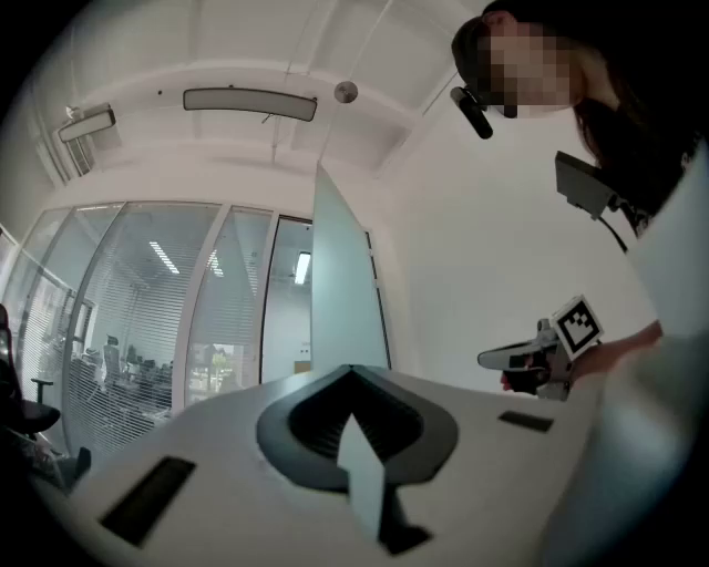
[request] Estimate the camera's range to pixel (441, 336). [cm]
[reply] 111.9 cm, roughly.
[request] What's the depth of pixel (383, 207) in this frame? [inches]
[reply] About 80.8 in.
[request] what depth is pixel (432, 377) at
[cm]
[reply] Maybe 109.6 cm.
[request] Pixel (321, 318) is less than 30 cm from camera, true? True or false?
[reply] false
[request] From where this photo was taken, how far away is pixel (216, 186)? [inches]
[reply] Its depth is about 46.9 in.
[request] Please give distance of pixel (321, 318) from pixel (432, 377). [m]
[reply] approx 1.053 m
